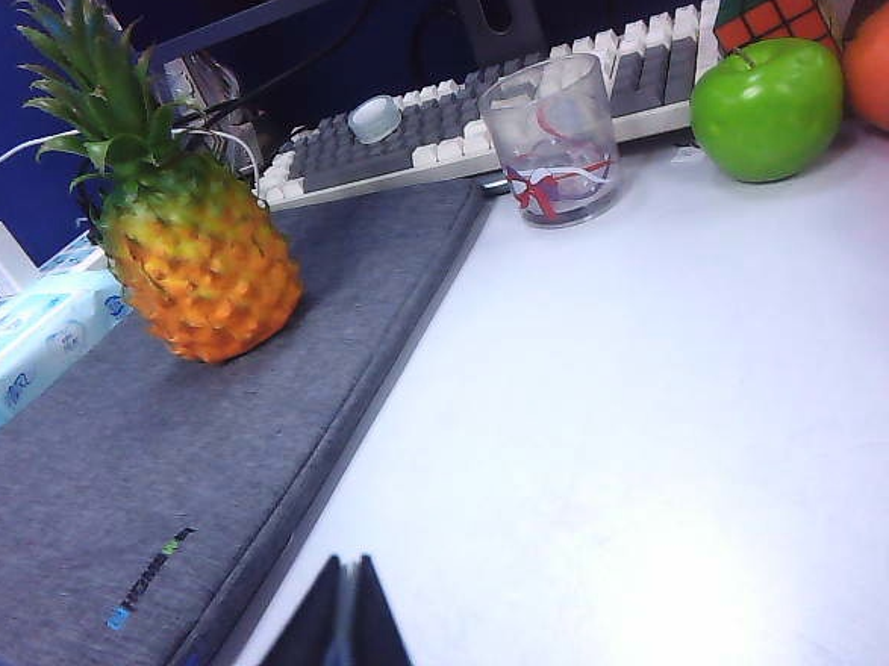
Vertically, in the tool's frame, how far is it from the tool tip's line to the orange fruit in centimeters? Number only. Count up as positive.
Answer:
0.1
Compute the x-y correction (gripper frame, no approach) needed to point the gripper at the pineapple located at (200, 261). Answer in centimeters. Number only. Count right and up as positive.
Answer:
(-12.1, -10.9)
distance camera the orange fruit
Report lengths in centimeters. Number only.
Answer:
37.5
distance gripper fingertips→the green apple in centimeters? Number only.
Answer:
37.8
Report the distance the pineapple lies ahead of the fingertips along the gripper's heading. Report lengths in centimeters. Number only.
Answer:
29.1
